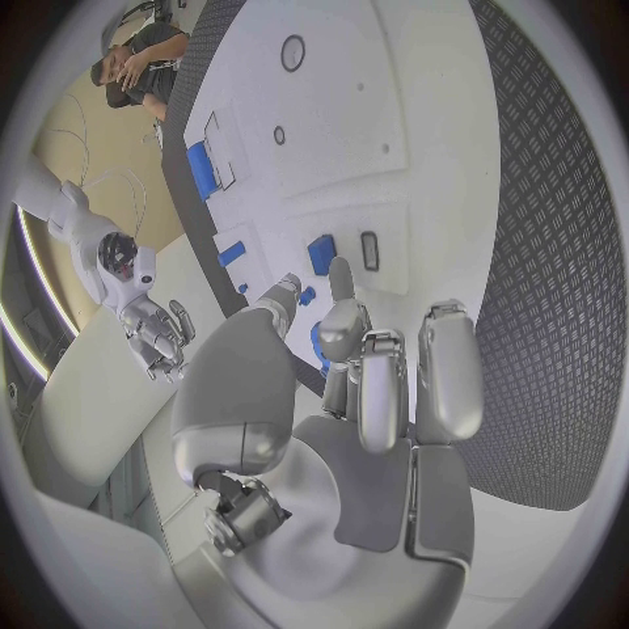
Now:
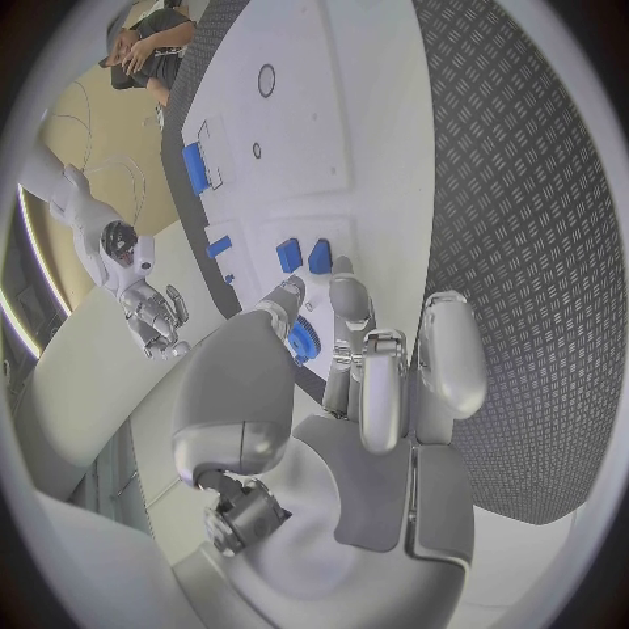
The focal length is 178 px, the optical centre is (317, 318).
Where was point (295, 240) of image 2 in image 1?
[329, 236]
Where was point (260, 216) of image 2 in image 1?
[282, 213]
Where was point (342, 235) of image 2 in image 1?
[394, 224]
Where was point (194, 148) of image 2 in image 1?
[200, 148]
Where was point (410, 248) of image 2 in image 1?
[474, 238]
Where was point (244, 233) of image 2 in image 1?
[261, 236]
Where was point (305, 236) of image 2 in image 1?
[343, 230]
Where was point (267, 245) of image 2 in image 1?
[291, 246]
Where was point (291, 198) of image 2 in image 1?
[325, 186]
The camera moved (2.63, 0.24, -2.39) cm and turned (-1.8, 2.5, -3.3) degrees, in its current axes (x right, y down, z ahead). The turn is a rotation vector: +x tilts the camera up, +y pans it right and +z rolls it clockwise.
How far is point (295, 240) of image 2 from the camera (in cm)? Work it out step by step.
In image 1: (329, 236)
Lens distortion: too large to triangulate
Depth: about 14.8 cm
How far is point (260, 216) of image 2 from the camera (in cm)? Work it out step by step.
In image 1: (282, 213)
Lens distortion: too large to triangulate
Depth: about 17.2 cm
